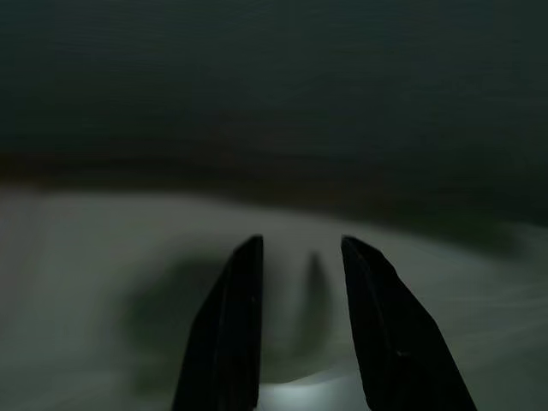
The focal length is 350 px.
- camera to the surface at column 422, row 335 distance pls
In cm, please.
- ~7.0 cm
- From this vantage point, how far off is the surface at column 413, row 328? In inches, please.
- ~2.8 in
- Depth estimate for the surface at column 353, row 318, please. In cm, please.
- ~9.6 cm
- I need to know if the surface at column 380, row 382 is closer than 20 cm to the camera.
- yes
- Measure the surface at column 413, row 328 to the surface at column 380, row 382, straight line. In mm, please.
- ~13 mm
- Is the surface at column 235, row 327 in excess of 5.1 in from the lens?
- no
